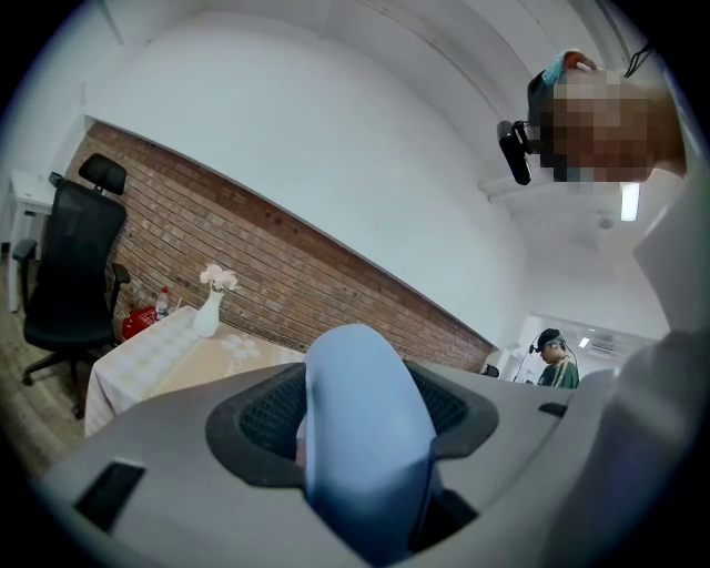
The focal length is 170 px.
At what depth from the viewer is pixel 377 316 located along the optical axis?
4.466 ft

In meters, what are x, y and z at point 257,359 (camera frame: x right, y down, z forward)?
(-0.472, 0.377, 0.709)

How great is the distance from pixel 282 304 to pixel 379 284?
2.456 ft

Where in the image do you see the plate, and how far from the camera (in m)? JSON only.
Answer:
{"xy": [361, 433], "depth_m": 0.069}

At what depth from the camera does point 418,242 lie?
1.216 metres

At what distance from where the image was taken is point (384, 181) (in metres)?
1.055

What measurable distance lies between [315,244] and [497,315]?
246.0 cm

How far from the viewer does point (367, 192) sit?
1.026 m

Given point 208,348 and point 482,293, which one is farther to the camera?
point 482,293

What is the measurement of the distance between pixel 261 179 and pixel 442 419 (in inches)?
45.20

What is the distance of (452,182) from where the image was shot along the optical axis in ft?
4.241

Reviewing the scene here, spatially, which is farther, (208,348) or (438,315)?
(438,315)

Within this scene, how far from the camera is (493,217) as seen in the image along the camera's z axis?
160.9cm

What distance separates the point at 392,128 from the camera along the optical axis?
102.6cm

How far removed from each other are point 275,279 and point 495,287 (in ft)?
7.864

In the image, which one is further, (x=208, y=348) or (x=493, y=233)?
(x=493, y=233)

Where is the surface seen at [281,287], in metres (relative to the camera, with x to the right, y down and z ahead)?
(-0.482, 0.034, 1.045)

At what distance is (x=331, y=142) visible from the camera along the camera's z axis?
0.899 metres
